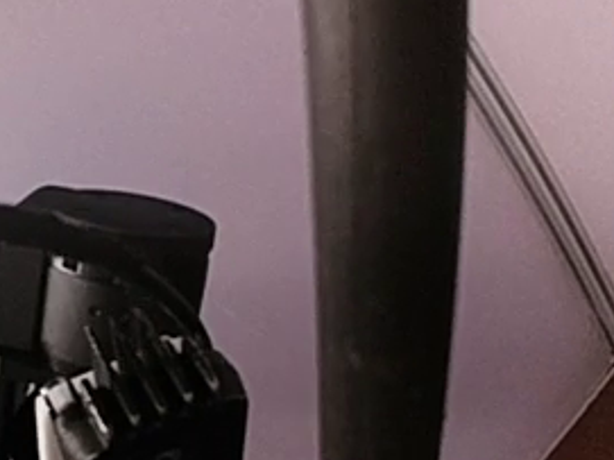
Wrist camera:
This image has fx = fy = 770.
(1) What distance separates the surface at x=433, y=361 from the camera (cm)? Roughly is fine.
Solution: 6 cm
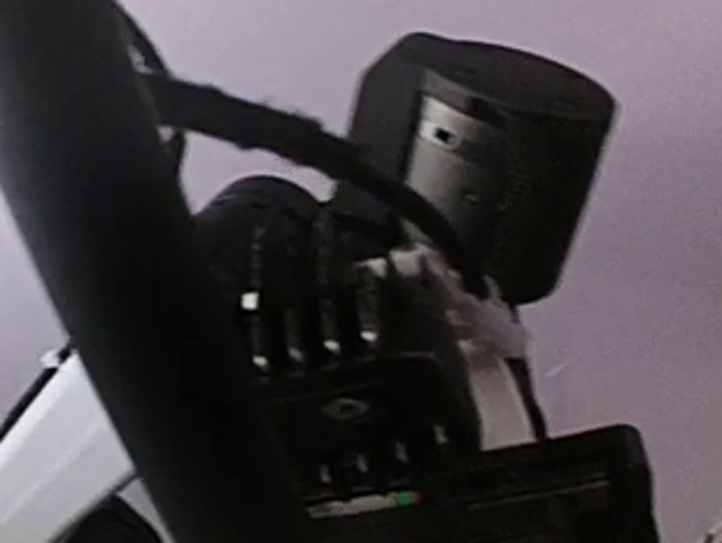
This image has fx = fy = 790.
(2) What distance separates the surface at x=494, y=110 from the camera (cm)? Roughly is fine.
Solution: 19 cm
